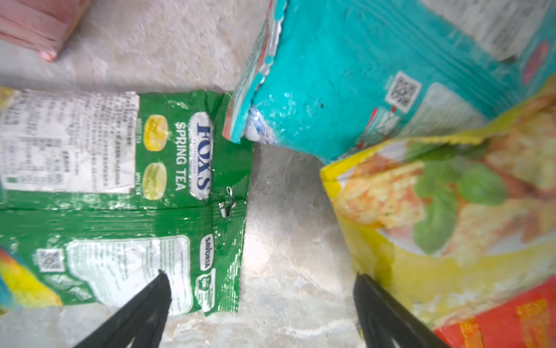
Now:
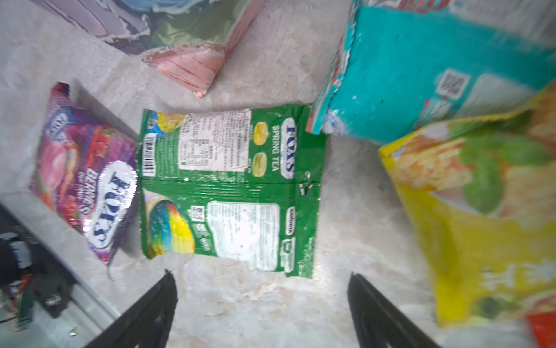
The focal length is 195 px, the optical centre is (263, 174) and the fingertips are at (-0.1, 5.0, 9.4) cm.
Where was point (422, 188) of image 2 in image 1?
[370, 224]
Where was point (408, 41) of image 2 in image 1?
[357, 22]
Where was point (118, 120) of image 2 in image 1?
out of view
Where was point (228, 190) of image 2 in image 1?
[104, 222]
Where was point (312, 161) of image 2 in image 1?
[234, 172]
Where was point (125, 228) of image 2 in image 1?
out of view
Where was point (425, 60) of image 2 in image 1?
[376, 55]
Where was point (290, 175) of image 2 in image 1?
[203, 194]
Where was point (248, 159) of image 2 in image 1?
[136, 174]
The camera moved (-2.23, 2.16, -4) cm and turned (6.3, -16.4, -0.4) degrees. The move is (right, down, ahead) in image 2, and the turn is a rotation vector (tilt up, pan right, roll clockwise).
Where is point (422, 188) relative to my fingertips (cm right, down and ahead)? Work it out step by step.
Same point in image 1: (370, 224)
Lens distortion: small
Corrected for the turn = (370, 224) rotated by (-6.3, 16.4, 0.4) degrees = (466, 265)
Shift in y = 265 - 188 = 77 px
Pixels from centre = 265 - 174 = 91 px
Depth = (focal length * move down - pixels from centre * move ahead) / shift = (195 * 2.16 - 91 * (-4)) / 77 = (421.2 - (-364)) / 77 = 785.2 / 77 = 10.2 cm
Right of the camera = (x - centre x) * depth / focal length = (422 - 263) * 10.2 / 195 = 8.3 cm
Down from the camera = (y - centre y) * depth / focal length = (188 - 174) * 10.2 / 195 = 0.7 cm
From the fingertips = (right, down, depth) - fingertips = (8.3, 0.7, 10.2) - (-0.1, 5.0, 9.4) = (8.4, -4.3, 0.8) cm
Between the fingers? no
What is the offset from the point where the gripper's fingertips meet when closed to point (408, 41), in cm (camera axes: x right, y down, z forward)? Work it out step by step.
Same point in image 1: (357, 22)
Lens distortion: small
Corrected for the turn = (357, 22) rotated by (-6.3, 16.4, 0.4) degrees = (428, 29)
Shift in x = 428 - 408 = 20 px
Pixels from centre = 428 - 263 = 165 px
Depth = (focal length * move right - pixels from centre * move ahead) / shift = (195 * (-2.23) - 165 * (-4)) / 20 = (-434.85 - (-660)) / 20 = 225.15 / 20 = 11.3 cm
Right of the camera: about 8.5 cm
Down from the camera: about -7.2 cm
From the fingertips = (right, down, depth) - fingertips = (8.5, -7.2, 11.3) - (-0.1, 5.0, 9.4) = (8.6, -12.2, 1.9) cm
Between the fingers? no
